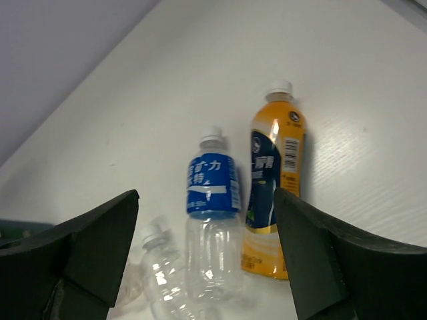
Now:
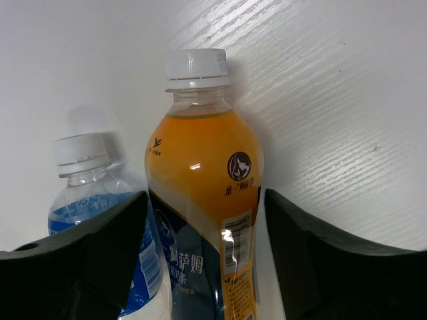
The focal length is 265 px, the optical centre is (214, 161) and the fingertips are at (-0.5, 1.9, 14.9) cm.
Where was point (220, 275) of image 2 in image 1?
[280, 170]
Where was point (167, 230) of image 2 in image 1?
[257, 147]
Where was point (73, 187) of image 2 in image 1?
[205, 147]
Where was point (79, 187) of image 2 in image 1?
[209, 147]
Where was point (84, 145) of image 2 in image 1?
[214, 130]
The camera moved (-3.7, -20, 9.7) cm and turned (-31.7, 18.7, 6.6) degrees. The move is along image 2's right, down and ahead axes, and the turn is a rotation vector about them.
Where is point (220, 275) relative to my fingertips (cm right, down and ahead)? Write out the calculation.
Match in image 1: (280, 170)
Lens distortion: small
With the camera's turn undone = (280, 170) rotated by (31.7, -18.7, -6.6) degrees = (184, 7)
Shift in y = 7 − 275 = -268 px
Pixels from centre = 7 − 161 = -154 px
Depth = (focal length × move down − pixels from centre × move ahead) ÷ shift = (265 × (-20) − (-154) × 9.7) ÷ (-268) = (-5300 − (-1493.8)) ÷ (-268) = -3806.2 ÷ (-268) = 14.2 cm
Right of the camera = (x − centre x) × depth ÷ focal length = (220 − 214) × 14.2 ÷ 265 = 0.3 cm
Down from the camera = (y − centre y) × depth ÷ focal length = (275 − 161) × 14.2 ÷ 265 = 6.1 cm
Offset = (right, down, depth) − fingertips = (0.3, 6.1, 14.2) − (-0.5, 1.9, 14.9) = (0.8, 4.2, -0.7) cm
If I closed now, would that point be between the fingertips? no
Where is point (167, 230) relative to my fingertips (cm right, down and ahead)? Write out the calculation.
Match in image 1: (257, 147)
Lens distortion: small
With the camera's turn undone = (257, 147) rotated by (31.7, -18.7, -6.6) degrees = (155, -25)
Shift in y = -25 − 230 = -255 px
Pixels from centre = -25 − 161 = -186 px
Depth = (focal length × move down − pixels from centre × move ahead) ÷ shift = (265 × (-20) − (-186) × 9.7) ÷ (-255) = (-5300 − (-1804.2)) ÷ (-255) = -3495.8 ÷ (-255) = 13.7 cm
Right of the camera = (x − centre x) × depth ÷ focal length = (167 − 214) × 13.7 ÷ 265 = -2.4 cm
Down from the camera = (y − centre y) × depth ÷ focal length = (230 − 161) × 13.7 ÷ 265 = 3.6 cm
Offset = (right, down, depth) − fingertips = (-2.4, 3.6, 13.7) − (-0.5, 1.9, 14.9) = (-1.9, 1.7, -1.2) cm
If I closed now, would that point be between the fingertips? yes
